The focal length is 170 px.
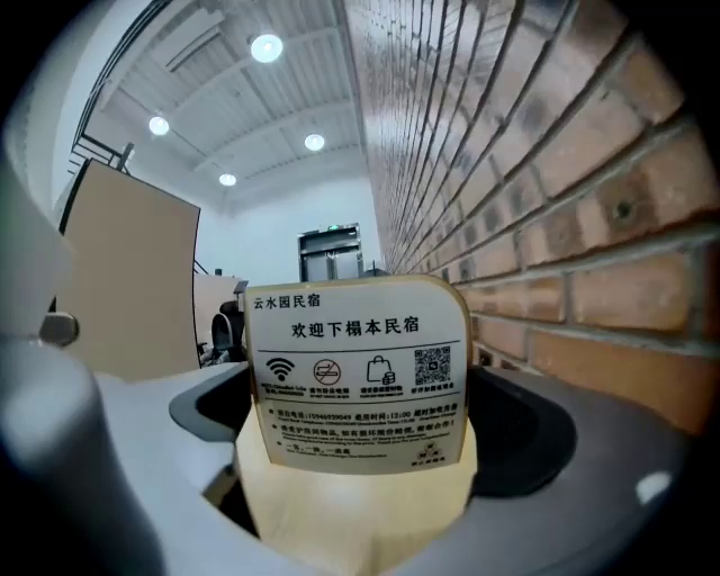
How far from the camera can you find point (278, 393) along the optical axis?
0.271 feet

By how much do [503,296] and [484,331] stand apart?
0.090m

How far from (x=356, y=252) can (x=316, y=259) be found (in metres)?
1.085

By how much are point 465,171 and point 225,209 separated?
7114 mm

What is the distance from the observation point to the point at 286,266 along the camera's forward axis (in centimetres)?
451.2

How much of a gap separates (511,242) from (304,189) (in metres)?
5.605

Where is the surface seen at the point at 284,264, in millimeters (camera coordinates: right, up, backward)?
(-2104, 568, -4523)

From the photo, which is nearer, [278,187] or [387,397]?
[387,397]

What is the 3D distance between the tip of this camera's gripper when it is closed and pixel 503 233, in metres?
0.259

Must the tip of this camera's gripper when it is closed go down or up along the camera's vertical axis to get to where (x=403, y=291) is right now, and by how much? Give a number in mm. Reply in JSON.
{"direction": "up", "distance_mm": 50}

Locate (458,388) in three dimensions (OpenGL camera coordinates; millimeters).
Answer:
(53, -55, -75)

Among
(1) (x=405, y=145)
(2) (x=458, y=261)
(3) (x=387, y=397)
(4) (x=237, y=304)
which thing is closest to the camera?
(3) (x=387, y=397)

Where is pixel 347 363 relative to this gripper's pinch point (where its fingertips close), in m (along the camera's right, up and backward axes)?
(0.001, 0.013, 0.025)

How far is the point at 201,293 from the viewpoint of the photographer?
2694mm

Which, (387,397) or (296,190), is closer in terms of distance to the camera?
(387,397)

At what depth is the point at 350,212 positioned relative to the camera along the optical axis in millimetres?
4426

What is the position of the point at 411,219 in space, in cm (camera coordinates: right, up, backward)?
(23.7, 29.6, -72.2)

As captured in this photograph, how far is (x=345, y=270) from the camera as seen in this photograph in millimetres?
4365

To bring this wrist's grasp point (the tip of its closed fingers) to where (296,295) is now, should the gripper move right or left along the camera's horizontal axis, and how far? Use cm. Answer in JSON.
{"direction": "left", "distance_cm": 2.7}

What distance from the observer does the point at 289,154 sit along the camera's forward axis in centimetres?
429.7

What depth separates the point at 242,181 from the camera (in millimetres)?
4856

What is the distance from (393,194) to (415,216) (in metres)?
0.566

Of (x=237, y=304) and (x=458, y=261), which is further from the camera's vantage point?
(x=237, y=304)

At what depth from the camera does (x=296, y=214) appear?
4605mm

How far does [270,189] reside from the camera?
475.8 centimetres

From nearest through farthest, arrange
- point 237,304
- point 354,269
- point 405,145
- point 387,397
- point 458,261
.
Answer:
point 387,397
point 458,261
point 405,145
point 237,304
point 354,269

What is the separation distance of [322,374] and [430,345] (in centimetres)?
5.8
